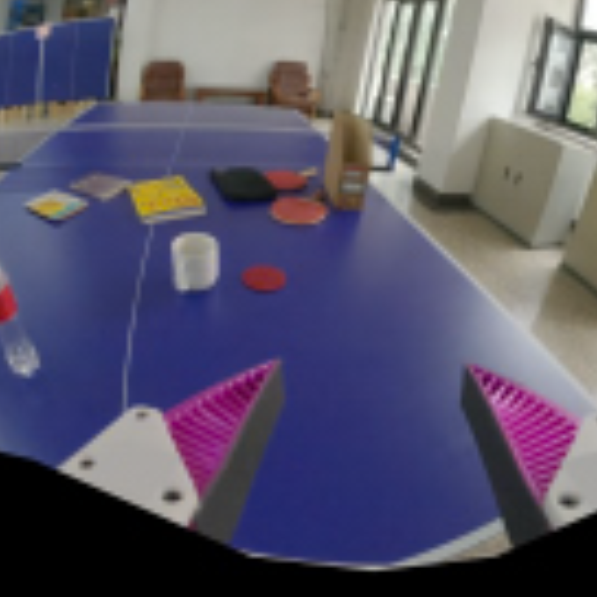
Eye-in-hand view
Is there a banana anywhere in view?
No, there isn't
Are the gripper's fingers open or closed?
Open
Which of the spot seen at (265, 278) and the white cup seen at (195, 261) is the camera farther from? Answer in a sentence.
Of the spot seen at (265, 278) and the white cup seen at (195, 261), the more remote from the camera is the spot seen at (265, 278).
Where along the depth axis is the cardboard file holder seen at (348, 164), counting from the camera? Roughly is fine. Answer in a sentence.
As far as I can tell, the cardboard file holder seen at (348, 164) is 106 cm from the camera.
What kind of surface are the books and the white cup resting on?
A blue ping-pong table
